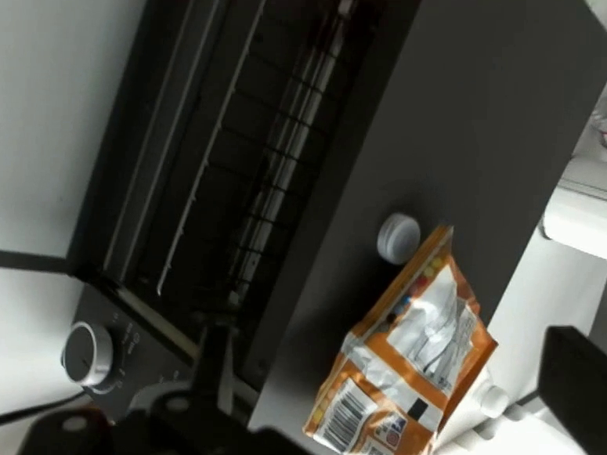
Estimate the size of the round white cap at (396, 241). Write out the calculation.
True size: about 2.8 cm
Opposite edges: (387, 261), (410, 216)
Apparent size = sqrt((410 - 387)^2 + (261 - 216)^2) = 51 px
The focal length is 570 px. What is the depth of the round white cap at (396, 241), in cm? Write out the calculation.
Distance from the camera = focal length * true size / apparent size = 570 * 2.8 / 51 = 31.3 cm
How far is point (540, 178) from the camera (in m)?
0.391
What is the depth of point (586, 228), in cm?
72.0
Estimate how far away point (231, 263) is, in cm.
43.5
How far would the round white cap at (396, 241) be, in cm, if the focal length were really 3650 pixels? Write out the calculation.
Distance from the camera = focal length * true size / apparent size = 3650 * 2.8 / 51 = 200.4 cm
